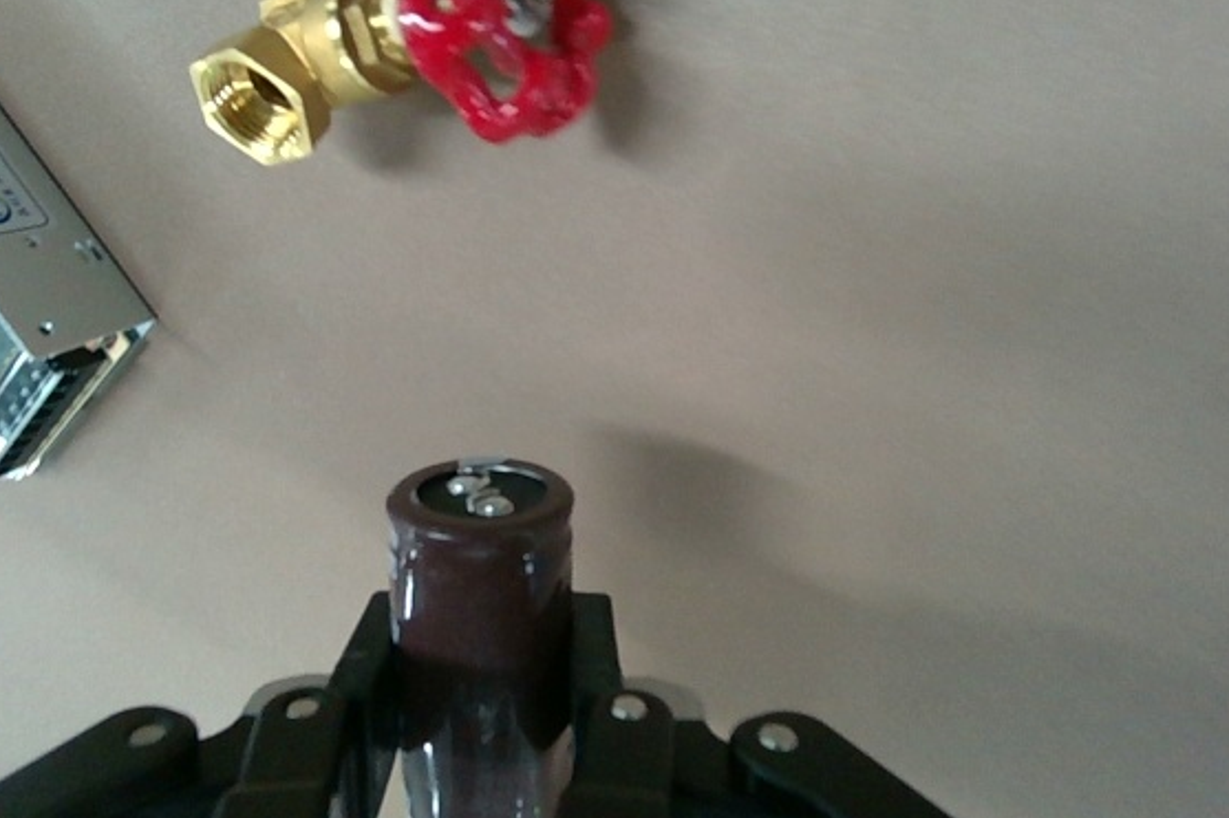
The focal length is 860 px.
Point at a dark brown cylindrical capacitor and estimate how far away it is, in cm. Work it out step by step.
Pixel: (482, 569)
Opposite edges: (398, 661), (565, 661)
Size in pixels = 565 - 398 = 167 px
Physical size ≈ 2.7 cm
Distance = focal length × physical size / size in pixels = 860 × 2.7 / 167 = 13.9 cm
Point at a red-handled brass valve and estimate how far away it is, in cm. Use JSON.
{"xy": [482, 9], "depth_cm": 12.5}
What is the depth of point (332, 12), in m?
0.15
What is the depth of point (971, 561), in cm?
16.4
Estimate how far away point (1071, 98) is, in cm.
13.5
